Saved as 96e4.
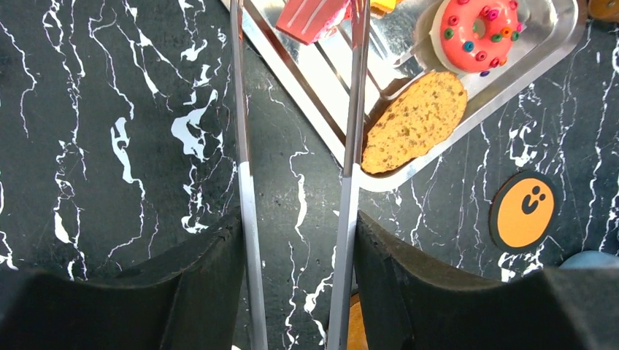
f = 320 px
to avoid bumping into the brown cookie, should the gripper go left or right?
left
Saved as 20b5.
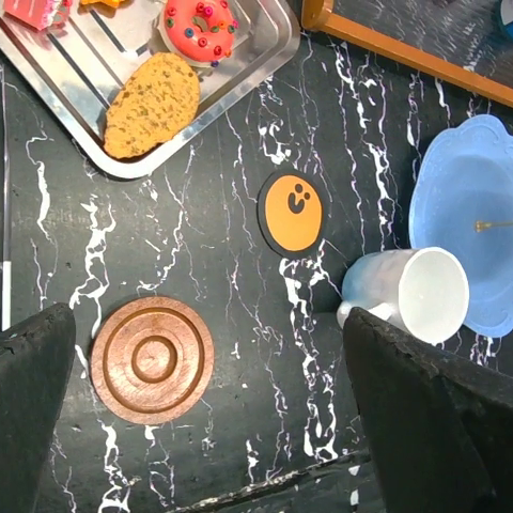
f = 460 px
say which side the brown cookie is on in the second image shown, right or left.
left
